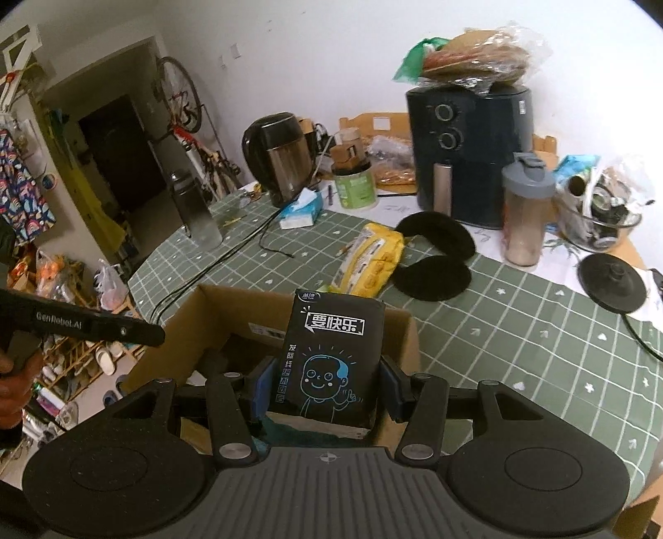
Which side of the kettle needs a block so the black air fryer can't slide sideways into it, left or right, from the camera's view?
Right

Were the two exactly the same model, which would appear bigger in this gripper's view, the shaker bottle at (x=526, y=215) or the kettle?
The shaker bottle

Two boxes are each made to snugly fit one item, the tissue box at (x=302, y=211) or the black tissue pack. Which box is made for the tissue box at (x=302, y=211), the bigger box or the smaller box?
The bigger box

If a robot misplaced the kettle onto the black air fryer's location, which direction in the image fixes it, right or left?
Left

Would pushing the black tissue pack to the left, as seen from the camera, move it toward the shaker bottle at (x=526, y=215)?
No

If an object sitting exactly at the photo's centre swapped places with the shaker bottle at (x=526, y=215), which way would the shaker bottle at (x=526, y=215) move, left or right?
Left

